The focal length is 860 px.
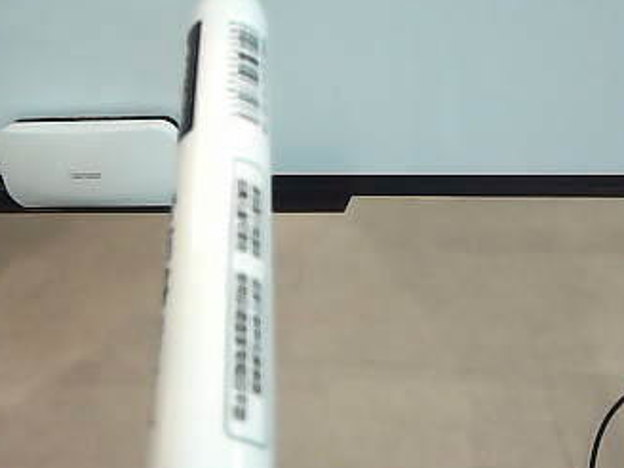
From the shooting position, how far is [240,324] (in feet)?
0.351

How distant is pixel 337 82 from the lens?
0.545 meters

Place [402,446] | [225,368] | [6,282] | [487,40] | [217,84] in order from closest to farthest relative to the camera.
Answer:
[225,368] → [217,84] → [487,40] → [402,446] → [6,282]

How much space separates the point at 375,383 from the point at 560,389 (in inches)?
11.20

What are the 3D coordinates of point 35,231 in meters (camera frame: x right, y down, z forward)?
(-0.619, -0.007, 1.926)

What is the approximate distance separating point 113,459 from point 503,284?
2.436 ft

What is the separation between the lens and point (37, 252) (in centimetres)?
184.9

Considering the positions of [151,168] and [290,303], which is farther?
[290,303]

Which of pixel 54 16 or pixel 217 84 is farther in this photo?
pixel 54 16

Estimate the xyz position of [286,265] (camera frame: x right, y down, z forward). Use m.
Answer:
(-0.051, 0.062, 1.709)

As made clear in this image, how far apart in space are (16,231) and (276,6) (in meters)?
1.559

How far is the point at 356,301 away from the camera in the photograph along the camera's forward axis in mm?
1594

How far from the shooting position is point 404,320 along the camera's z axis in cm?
153.3

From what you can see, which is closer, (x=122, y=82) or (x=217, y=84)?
(x=217, y=84)

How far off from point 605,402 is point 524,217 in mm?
520

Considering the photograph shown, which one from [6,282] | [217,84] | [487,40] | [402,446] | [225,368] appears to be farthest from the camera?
[6,282]

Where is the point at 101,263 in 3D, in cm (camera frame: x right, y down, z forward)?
(-43.5, 6.1, 178.7)

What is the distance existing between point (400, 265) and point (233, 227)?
156.6cm

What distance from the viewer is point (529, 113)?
53.8 centimetres

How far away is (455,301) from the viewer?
156.5 centimetres

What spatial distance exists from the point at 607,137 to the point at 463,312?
3.331ft

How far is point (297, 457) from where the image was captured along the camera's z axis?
4.266 feet

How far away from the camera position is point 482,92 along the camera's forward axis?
534 mm
